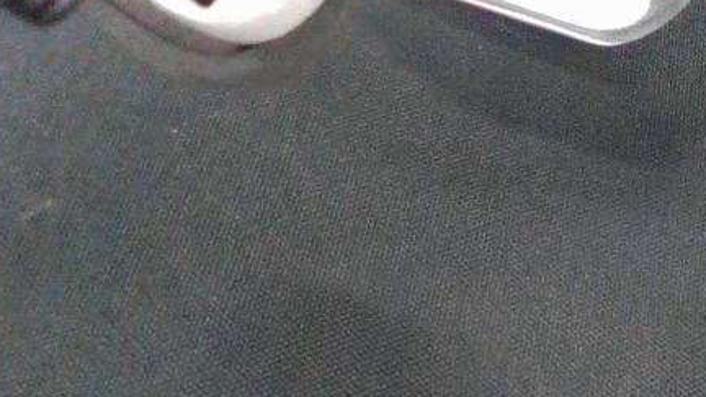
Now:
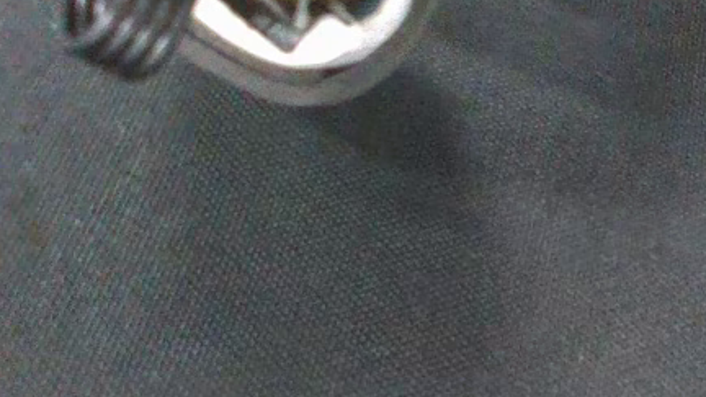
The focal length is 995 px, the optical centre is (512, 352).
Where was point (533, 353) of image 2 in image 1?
[570, 382]
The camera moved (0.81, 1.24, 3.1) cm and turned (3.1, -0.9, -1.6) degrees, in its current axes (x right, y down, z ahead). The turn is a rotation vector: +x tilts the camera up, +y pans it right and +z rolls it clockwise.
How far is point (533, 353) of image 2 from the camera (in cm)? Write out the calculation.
In image 1: (570, 382)
Lens distortion: small
Without the rotation = (570, 382) rotated by (-3.1, 0.9, 1.6) degrees = (584, 438)
Disparity in y = 438 - 353 = 85 px
Pixels from centre = 438 - 352 = 86 px
Depth = (focal length * move down - pixels from centre * move ahead) / disparity = (995 * 1.24 - 86 * 3.1) / 85 = (1233.8 - 266.6) / 85 = 967.2 / 85 = 11.4 cm
